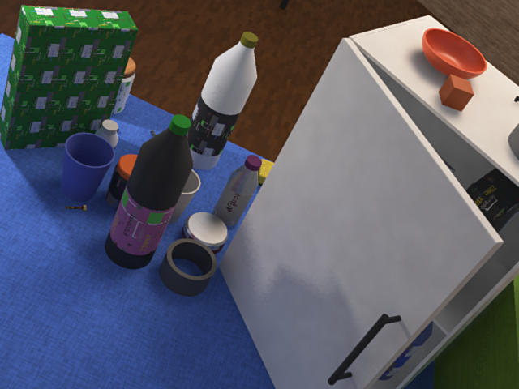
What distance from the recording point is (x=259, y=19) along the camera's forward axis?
11.941ft

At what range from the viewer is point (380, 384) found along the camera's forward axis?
1.303 metres

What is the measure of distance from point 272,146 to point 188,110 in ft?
1.206

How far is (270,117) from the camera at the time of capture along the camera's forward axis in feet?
10.148

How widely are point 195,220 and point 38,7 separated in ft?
1.516

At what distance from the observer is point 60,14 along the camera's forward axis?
4.031ft

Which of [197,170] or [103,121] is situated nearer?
[103,121]

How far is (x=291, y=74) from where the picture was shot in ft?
11.134

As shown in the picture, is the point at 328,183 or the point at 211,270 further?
the point at 211,270

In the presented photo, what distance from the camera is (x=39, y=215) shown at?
1.282 metres

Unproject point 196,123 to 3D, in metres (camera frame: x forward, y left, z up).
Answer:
(1.465, 0.126, 0.142)

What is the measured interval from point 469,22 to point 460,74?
358.8cm

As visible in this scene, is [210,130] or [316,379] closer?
[316,379]

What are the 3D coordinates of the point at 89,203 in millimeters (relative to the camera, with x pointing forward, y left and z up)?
(1345, 313, -17)

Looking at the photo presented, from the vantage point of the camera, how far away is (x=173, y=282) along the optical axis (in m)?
1.263

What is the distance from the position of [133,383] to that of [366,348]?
0.369 metres

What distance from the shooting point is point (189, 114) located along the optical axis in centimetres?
289.3
